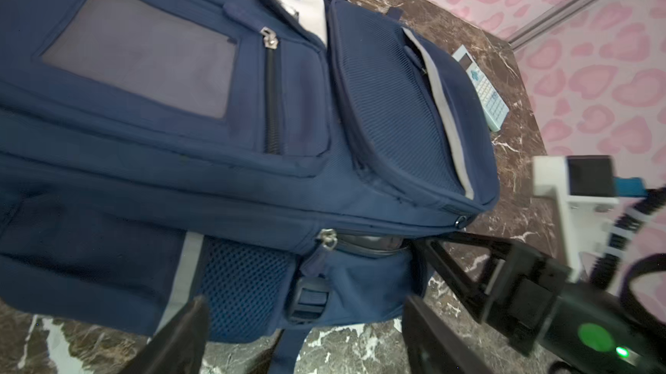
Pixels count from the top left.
**The navy strap @ (291, 340): left or right of the hand?**
My answer: left.

**The backpack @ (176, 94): left or right of the hand?**
My answer: left.

**Along the gripper's pointing direction, how far is the fingertip plane from the backpack?**
Estimated 83 mm.

**To line the tool tip up with the backpack, do you move up or down in the image?**
In the picture, up.

**Looking at this wrist-camera photo, should the end effector go up or down to be pointed right at the navy strap @ (291, 340)?**
Nudge it down.

**How far to go forward till I'm level with the navy strap @ (291, 340)?**
Around 77 mm to go.

